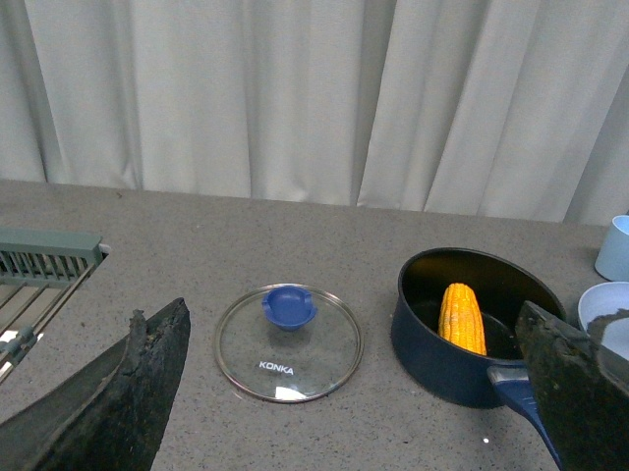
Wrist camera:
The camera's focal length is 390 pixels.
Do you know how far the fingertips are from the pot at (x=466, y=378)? roughly 12 inches
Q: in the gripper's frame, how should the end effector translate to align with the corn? 6 inches right and 9 inches down, then it's aligned.
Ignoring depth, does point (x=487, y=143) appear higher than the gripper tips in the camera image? Yes.
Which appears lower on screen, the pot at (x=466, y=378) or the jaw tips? In the photo, the pot at (x=466, y=378) appears lower than the jaw tips.
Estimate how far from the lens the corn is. Approximately 17 inches.
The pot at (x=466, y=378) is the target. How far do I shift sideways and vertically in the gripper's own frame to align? Aligning the claw with the pot at (x=466, y=378) in gripper coordinates takes 5 inches right and 9 inches down.
